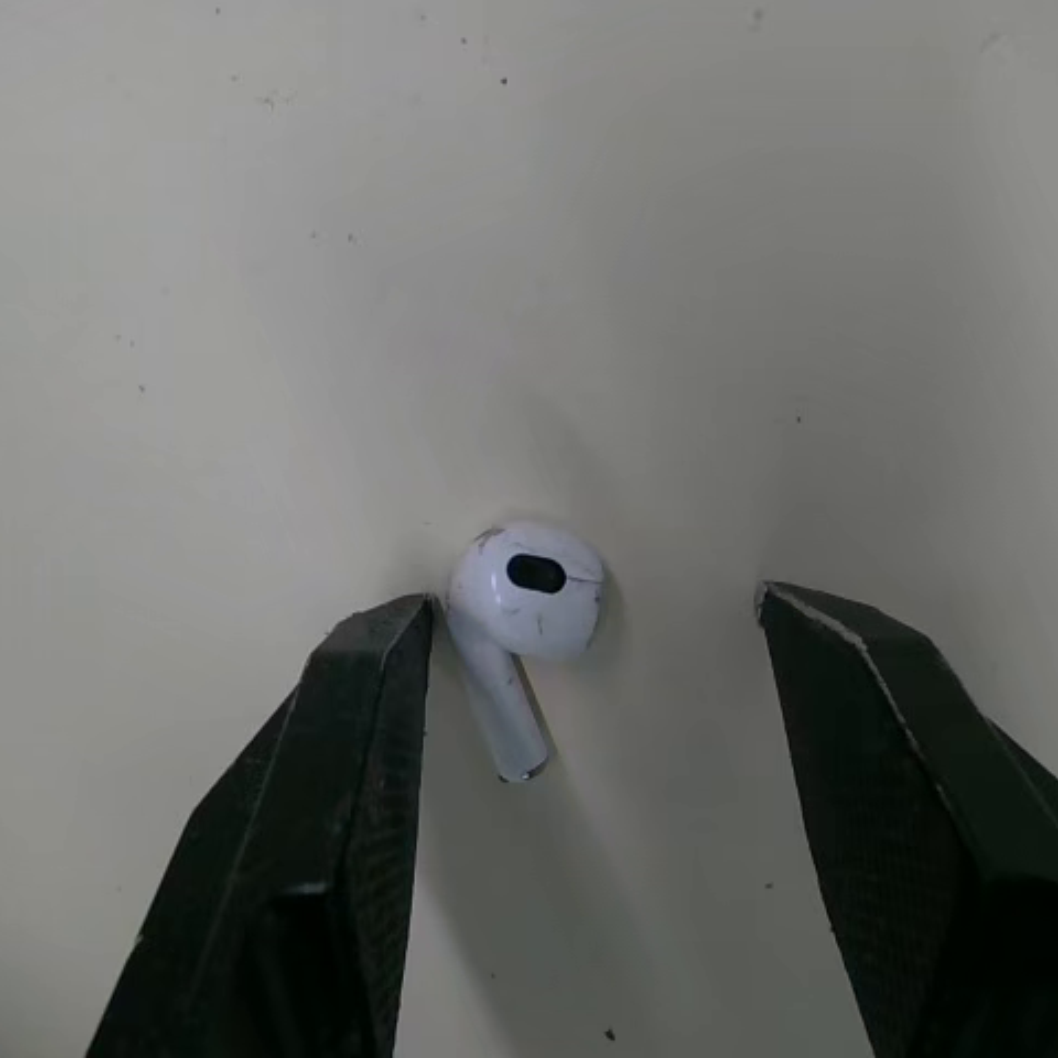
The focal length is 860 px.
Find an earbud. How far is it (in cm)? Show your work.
Location: (530, 583)
Edge pixels: (479, 724), (550, 527)
Apparent size = √((550 - 479)² + (724 - 527)²) = 209 px
Actual size ≈ 2.5 cm
Depth = focal length · actual size / apparent size = 860 · 2.5 / 209 = 10.3 cm
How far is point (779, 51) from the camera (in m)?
0.092
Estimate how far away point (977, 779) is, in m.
0.064
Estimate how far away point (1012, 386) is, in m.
0.099
